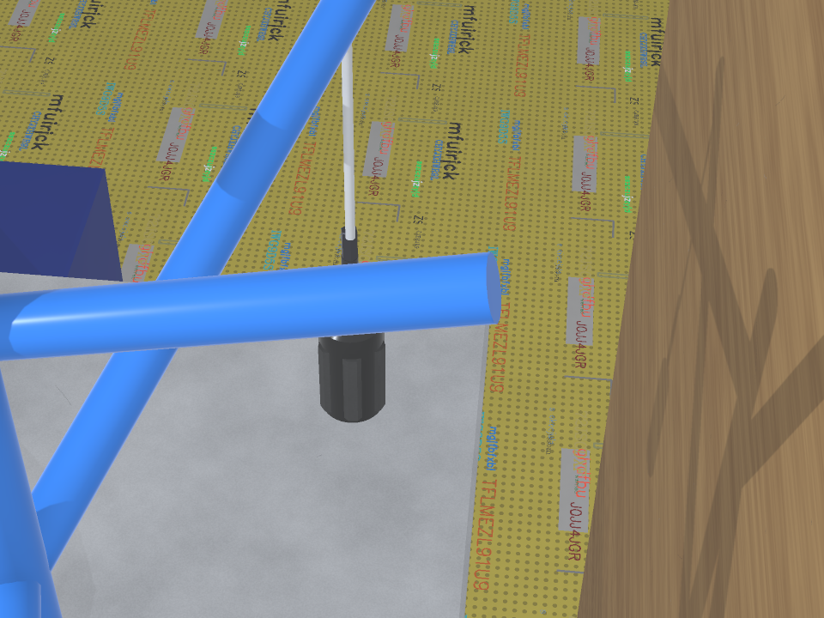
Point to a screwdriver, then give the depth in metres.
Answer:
[352, 366], 0.471 metres

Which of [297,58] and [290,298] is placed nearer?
[290,298]

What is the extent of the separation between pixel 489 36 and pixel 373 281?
2.304 metres

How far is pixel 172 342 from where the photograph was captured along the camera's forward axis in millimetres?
264

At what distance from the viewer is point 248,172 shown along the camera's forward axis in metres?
0.364

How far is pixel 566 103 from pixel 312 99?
2056mm

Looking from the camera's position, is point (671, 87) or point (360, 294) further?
point (671, 87)

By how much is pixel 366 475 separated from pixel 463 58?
70.22 inches

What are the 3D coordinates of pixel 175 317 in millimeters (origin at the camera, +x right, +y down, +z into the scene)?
(-38, 1, 261)

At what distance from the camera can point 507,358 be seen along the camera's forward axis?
2.042 m

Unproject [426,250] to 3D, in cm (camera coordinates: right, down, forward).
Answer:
(1.9, -7.9, 217.8)

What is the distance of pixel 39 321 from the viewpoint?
0.874ft

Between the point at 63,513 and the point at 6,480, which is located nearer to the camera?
the point at 6,480

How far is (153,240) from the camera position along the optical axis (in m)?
2.184

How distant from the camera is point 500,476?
190.9 centimetres

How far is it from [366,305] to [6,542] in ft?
0.328

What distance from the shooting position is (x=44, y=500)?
1.079 ft

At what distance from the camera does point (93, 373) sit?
79.7 centimetres
